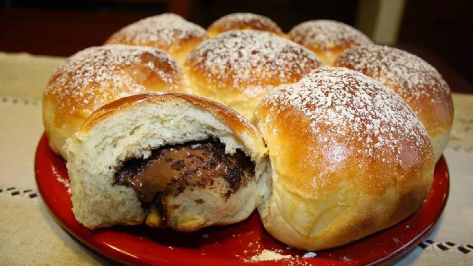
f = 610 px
[request] Estimate the distance between the camera and the chocolate filling. Answer in cm.
[reply] About 26.9 centimeters.
[request] What's the 3D distance the soft bread roll at (x=141, y=142) to the chocolate filling at (x=184, y=169) (cm)?
[reply] My estimate is 2.3 centimeters.
[request] i need the depth for the cluster of pull-apart buns
Answer in cm.
[reply] It's roughly 27.2 centimeters from the lens.
[request] How much distance separates the camera from the surface at (x=126, y=136) (cm)?
[reply] Around 27.2 centimeters.
